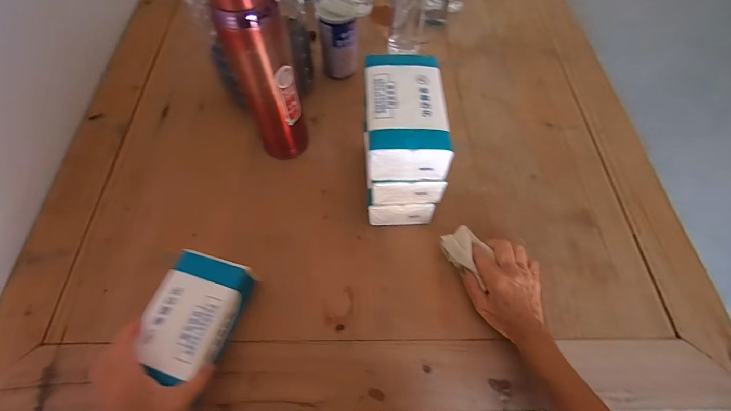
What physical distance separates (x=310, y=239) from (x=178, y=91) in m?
0.40

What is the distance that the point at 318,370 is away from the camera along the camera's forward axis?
1.422 ft

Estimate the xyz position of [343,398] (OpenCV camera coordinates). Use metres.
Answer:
(-0.026, 0.229, 0.422)

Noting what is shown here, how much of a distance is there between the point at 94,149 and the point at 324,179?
1.280ft

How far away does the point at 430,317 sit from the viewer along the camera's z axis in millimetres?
460

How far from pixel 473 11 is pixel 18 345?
3.245ft

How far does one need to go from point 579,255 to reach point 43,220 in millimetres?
793

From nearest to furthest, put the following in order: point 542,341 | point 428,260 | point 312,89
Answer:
point 542,341 → point 428,260 → point 312,89

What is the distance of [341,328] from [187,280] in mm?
198

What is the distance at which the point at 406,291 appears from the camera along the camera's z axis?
18.89 inches

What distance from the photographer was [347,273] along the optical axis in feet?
1.61

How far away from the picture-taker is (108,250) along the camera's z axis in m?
0.51

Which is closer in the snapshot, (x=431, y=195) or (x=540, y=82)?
(x=431, y=195)

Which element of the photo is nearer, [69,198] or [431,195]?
[431,195]

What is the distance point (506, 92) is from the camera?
0.66 meters

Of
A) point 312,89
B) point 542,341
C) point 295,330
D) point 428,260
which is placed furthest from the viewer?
point 312,89

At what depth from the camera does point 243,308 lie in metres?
0.45

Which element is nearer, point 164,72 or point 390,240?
point 390,240

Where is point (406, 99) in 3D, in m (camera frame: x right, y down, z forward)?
(0.047, -0.122, 0.406)

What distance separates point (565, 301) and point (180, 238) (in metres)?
0.55

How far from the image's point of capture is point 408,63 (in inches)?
17.80

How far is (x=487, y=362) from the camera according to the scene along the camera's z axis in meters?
0.43

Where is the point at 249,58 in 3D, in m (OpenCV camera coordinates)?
(-0.141, -0.178, 0.428)
